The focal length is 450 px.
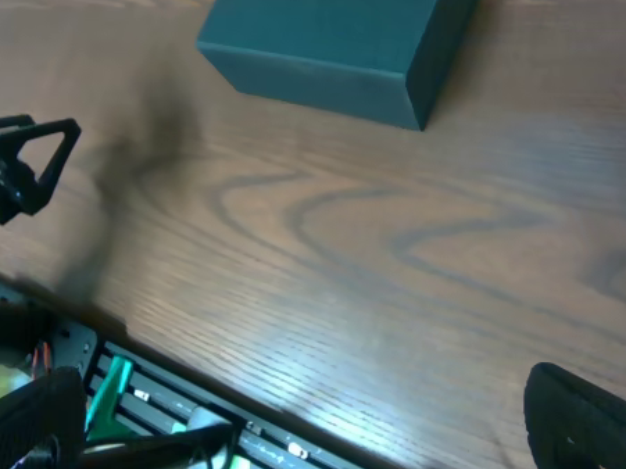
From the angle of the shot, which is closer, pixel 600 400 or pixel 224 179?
pixel 600 400

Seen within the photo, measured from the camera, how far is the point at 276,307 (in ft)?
1.286

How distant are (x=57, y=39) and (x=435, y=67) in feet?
1.821

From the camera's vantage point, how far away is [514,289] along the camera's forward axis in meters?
0.325

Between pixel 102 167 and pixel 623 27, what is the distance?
521 millimetres

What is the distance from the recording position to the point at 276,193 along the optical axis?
422mm

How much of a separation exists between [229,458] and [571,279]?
285 mm

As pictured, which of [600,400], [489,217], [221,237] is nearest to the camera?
[600,400]

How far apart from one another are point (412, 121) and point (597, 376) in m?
0.223

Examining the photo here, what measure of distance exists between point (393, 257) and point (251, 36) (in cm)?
21.6

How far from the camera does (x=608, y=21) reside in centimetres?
34.8

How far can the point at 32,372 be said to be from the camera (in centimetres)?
42.5

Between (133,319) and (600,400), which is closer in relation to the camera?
(600,400)

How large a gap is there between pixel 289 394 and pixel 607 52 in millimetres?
361

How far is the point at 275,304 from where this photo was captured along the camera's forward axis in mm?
393

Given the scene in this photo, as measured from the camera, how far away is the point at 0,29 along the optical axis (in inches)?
27.48

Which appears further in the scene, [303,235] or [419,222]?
[303,235]

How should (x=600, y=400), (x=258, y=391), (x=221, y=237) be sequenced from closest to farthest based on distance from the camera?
(x=600, y=400), (x=258, y=391), (x=221, y=237)

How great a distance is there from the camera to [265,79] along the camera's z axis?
1.342 feet

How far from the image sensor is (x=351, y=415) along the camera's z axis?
344mm

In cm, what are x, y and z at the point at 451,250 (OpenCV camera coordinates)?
(10.6, 1.2, 34.8)

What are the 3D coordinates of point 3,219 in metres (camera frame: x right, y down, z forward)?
(-0.248, -0.012, 0.350)

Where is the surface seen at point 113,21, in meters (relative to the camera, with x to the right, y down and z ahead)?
(-0.266, -0.284, 0.587)
